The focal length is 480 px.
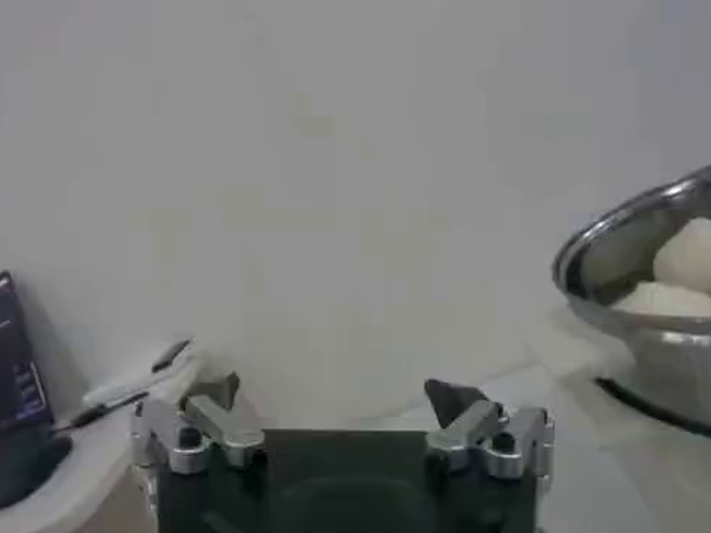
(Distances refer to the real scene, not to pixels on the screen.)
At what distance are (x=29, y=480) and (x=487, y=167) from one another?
0.66 meters

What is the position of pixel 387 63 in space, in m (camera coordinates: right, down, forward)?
(0.039, -0.259, 0.613)

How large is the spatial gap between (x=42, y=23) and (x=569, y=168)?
2.459 feet

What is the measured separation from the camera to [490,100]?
61.3 cm

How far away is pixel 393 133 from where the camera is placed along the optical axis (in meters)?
0.63

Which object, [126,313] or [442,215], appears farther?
[126,313]

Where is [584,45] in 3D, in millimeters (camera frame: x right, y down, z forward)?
(267, -259, 586)

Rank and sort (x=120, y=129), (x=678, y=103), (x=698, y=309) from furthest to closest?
(x=120, y=129)
(x=678, y=103)
(x=698, y=309)

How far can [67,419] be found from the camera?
0.68 m

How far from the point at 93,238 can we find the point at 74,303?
0.12 metres

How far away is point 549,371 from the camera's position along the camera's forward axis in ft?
1.04

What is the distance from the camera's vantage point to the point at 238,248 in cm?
69.0

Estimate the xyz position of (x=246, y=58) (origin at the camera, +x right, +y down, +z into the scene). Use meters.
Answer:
(-0.146, -0.278, 0.626)

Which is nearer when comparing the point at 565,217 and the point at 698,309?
the point at 698,309

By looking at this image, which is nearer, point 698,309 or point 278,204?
point 698,309

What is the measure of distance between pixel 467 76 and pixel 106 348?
0.68 m

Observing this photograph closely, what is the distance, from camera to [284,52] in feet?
2.04

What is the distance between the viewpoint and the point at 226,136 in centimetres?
65.4

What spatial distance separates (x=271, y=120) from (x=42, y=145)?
0.36 metres

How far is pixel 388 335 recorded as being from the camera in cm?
70.3

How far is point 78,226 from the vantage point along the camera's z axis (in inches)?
27.73

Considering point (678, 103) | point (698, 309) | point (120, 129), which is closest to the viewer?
point (698, 309)

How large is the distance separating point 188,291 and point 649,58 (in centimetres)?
66.8
